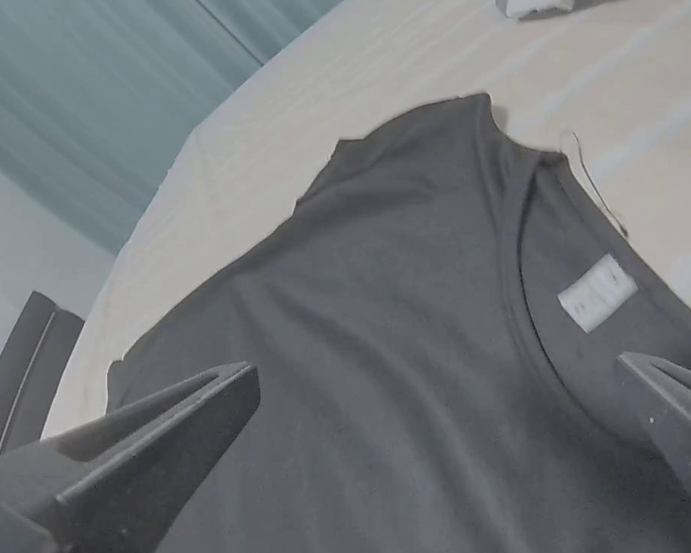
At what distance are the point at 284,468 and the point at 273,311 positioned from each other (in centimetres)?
12.7

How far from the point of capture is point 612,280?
5.96 inches

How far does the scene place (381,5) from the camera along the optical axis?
663mm

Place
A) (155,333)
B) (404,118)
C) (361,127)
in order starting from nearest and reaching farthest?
(404,118) < (361,127) < (155,333)

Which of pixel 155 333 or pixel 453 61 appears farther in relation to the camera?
pixel 155 333

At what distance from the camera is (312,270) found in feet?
1.05

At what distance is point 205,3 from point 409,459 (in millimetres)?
1639

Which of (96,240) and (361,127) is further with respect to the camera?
(96,240)

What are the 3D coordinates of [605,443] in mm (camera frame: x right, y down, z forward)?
(95, 71, 130)

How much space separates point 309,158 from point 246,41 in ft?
4.08

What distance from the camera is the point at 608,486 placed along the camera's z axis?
0.12 metres

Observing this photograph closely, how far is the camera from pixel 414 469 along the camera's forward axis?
18.4cm

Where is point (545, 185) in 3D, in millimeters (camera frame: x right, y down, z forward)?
(109, -47, 192)

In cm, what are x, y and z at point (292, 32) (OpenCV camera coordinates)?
(-24.2, -91.9, 133.0)

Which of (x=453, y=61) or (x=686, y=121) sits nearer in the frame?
(x=686, y=121)

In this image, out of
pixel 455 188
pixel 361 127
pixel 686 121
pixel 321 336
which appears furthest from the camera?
pixel 361 127

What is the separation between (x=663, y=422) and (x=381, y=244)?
22.0 centimetres

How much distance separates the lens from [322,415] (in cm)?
24.2

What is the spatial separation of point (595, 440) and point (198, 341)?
367mm

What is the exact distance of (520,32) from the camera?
28.5 centimetres

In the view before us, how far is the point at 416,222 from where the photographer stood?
25.9 cm

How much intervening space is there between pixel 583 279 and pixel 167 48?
5.779ft

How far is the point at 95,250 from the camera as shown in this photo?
241.7cm
